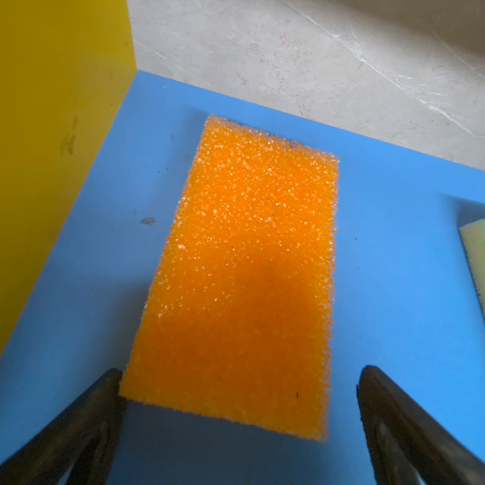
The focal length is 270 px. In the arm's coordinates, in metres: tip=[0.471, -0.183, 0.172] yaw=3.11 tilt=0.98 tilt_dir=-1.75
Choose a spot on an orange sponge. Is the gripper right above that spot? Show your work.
Orange sponge: pixel (231, 357)
Going straight down, the gripper lands at: (243, 385)
Error right in the image ≈ -0.005 m
Error up in the image ≈ 0.008 m
Image right, in the arm's axes = (cos(yaw), sin(yaw)) = (cos(3.11), sin(3.11)) = (-1.000, 0.032)
Image up, in the arm's axes = (-sin(yaw), cos(yaw)) = (-0.032, -1.000)
Move = error right * image right + error up * image up = -0.005 * (-1.000, 0.032) + 0.008 * (-0.032, -1.000) = (0.005, -0.008) m
Goal = tip + move = (0.471, -0.183) + (0.005, -0.008) = (0.476, -0.191) m
Length of the move = sqrt(0.005^2 + (-0.008)^2) = 0.009 m
Lined up (within 0.02 m)? 0.009 < 0.02, so yes
